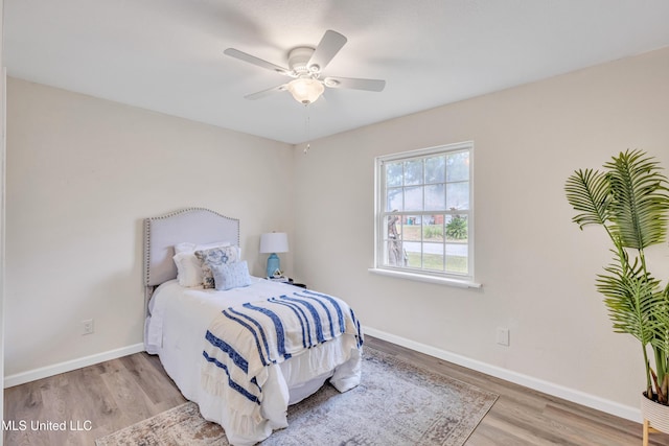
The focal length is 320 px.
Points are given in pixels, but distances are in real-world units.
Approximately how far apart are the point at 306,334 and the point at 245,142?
2714 mm

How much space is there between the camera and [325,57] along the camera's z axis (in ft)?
5.79

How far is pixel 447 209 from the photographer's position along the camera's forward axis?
308 cm

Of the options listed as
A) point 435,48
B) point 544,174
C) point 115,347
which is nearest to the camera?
point 435,48

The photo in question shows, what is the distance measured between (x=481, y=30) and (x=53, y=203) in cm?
347

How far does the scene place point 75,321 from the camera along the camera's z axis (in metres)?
2.79

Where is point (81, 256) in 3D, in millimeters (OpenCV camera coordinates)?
(-2264, 299, 2816)

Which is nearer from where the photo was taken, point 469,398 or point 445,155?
point 469,398

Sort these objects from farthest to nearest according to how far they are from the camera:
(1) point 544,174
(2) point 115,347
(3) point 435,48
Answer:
(2) point 115,347 → (1) point 544,174 → (3) point 435,48

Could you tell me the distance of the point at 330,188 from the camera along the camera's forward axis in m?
4.04

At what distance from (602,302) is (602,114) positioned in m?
1.32

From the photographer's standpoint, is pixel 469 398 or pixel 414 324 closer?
pixel 469 398

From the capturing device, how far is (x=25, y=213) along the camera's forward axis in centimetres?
255

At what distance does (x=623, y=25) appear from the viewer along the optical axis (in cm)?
178

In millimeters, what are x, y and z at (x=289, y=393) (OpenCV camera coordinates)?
(-310, 1161, 2148)

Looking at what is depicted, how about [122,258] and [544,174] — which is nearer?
[544,174]

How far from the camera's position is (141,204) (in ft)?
10.3

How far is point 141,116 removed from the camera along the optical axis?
3.14 meters

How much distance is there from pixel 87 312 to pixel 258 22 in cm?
287

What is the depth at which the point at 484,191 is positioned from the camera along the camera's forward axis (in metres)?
2.78

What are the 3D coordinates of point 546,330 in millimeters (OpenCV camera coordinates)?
(1642, 835, 2445)

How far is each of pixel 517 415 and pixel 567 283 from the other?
1.01 m

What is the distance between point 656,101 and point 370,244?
253 centimetres
